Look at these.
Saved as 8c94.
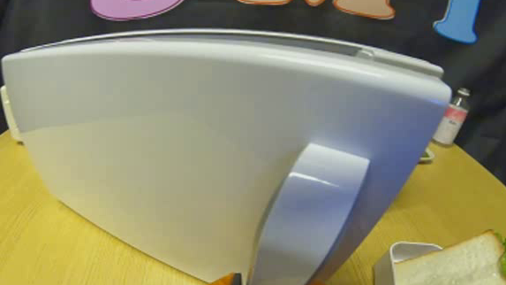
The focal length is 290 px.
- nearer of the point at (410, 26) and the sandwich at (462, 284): the sandwich at (462, 284)
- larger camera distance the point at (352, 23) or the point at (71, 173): the point at (352, 23)
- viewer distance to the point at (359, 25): 561 mm
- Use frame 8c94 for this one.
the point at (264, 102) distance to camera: 88 mm
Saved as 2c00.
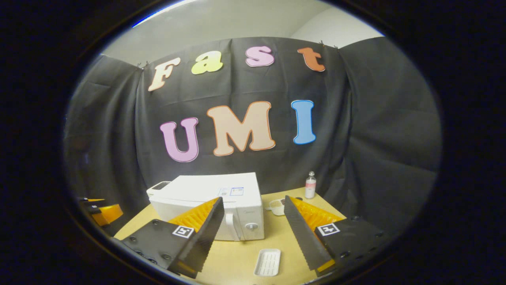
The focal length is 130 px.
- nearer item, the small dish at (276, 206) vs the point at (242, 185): the point at (242, 185)
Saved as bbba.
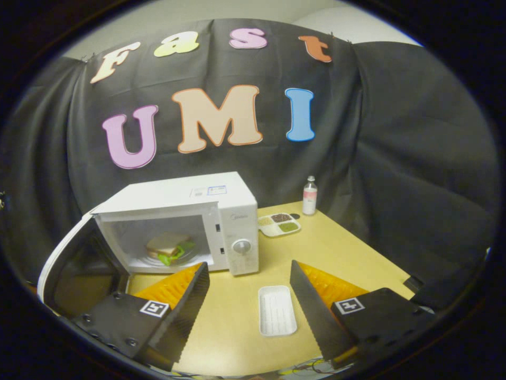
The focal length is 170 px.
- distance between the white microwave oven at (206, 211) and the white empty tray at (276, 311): 295 mm
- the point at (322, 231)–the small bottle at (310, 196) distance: 180 mm
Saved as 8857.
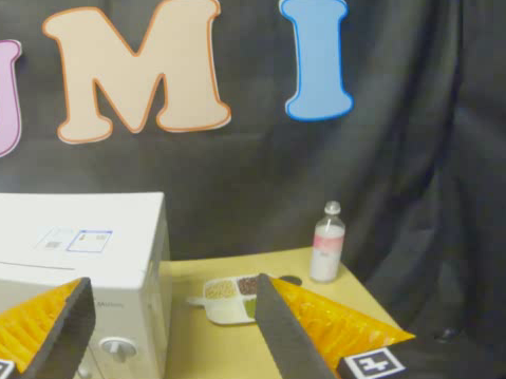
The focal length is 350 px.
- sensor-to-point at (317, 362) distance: 88 mm
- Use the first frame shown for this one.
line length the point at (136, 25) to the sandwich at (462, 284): 758 mm
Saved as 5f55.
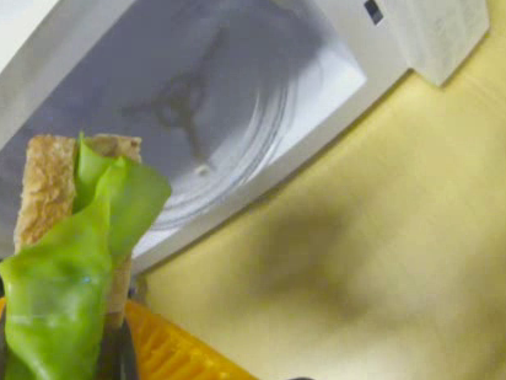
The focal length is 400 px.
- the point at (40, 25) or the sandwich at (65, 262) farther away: the point at (40, 25)
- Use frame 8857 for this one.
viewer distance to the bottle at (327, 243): 641 mm
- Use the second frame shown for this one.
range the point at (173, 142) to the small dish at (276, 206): 753 mm
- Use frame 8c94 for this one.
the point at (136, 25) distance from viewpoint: 587 mm
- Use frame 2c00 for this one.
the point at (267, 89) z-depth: 662 mm
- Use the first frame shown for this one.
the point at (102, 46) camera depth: 106 mm
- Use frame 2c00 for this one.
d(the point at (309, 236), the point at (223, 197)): 368 mm
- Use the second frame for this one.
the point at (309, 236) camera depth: 61 mm
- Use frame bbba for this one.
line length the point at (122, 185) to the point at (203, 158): 421 mm
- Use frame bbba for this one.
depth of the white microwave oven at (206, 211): 342 mm
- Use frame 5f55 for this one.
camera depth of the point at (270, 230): 343 mm
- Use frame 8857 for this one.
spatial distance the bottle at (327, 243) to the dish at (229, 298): 218 mm
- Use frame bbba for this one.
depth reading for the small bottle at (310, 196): 691 mm
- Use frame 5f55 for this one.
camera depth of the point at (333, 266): 304 mm
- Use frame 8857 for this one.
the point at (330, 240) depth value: 639 mm
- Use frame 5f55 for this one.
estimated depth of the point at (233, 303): 334 mm
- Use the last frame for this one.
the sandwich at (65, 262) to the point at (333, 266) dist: 239 mm
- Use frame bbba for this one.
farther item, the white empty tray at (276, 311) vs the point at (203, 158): the point at (203, 158)
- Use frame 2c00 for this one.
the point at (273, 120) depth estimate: 692 mm
